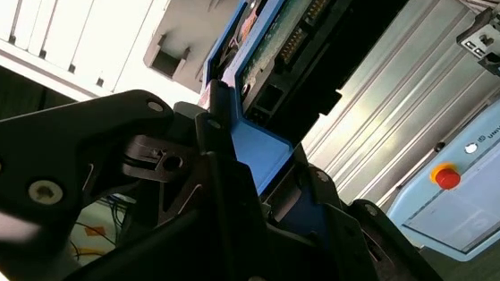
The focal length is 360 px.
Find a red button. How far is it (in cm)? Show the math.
Pixel: (448, 178)
Endpoints: (439, 171), (455, 186)
Size in pixels = sqrt((455 - 439)^2 + (186 - 171)^2) = 22 px
Physical size: about 3.0 cm
Depth = focal length * physical size / size in pixels = 360 * 3.0 / 22 = 49.1 cm
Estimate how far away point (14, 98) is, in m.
1.410
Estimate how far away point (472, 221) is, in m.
0.564
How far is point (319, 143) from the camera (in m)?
0.530
